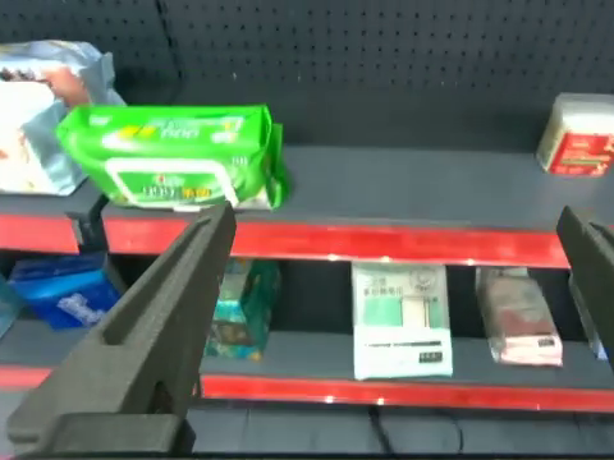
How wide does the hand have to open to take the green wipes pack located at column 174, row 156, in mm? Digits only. 104
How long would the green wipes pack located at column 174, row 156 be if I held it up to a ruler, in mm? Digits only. 203
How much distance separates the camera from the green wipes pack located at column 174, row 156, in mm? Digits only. 397
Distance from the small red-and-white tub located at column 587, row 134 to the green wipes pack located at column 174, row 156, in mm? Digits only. 440
